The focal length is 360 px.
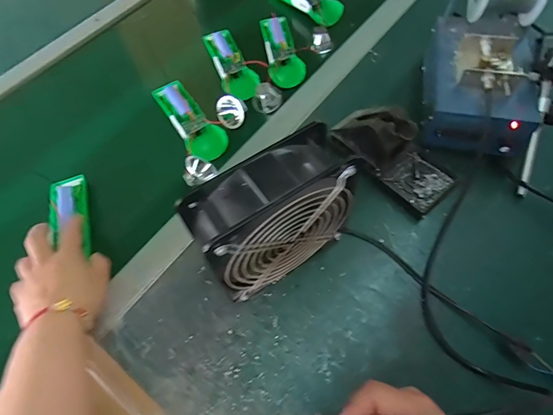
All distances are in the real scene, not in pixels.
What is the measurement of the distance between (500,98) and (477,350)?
258 millimetres

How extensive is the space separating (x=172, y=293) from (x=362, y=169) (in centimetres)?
25.9

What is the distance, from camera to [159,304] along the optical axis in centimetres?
38.4

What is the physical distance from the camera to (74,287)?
1.094 feet

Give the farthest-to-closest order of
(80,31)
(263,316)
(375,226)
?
1. (80,31)
2. (375,226)
3. (263,316)

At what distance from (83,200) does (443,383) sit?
1.448ft

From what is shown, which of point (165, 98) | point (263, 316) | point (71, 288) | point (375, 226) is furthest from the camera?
point (165, 98)

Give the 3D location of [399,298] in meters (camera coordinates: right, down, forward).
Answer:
(0.128, 0.094, 0.376)

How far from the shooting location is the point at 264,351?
0.357 m

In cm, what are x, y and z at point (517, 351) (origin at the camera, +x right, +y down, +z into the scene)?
(21.8, 13.0, 32.6)

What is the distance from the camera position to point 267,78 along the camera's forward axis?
1.656ft

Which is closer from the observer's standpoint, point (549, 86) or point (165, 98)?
point (549, 86)

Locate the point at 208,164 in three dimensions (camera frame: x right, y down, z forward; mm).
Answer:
(-85, -54, 452)

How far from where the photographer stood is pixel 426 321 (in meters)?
0.362

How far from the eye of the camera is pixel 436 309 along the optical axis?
0.364 m

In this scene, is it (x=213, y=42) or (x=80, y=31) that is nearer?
(x=213, y=42)

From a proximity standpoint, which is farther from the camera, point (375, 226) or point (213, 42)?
point (213, 42)

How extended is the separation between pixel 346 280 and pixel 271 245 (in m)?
0.123

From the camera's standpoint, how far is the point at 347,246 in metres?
0.408

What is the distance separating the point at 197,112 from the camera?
0.491 m

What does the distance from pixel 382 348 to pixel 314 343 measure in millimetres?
66

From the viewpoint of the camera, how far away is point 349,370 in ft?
1.127

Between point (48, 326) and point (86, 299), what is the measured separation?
0.052 meters
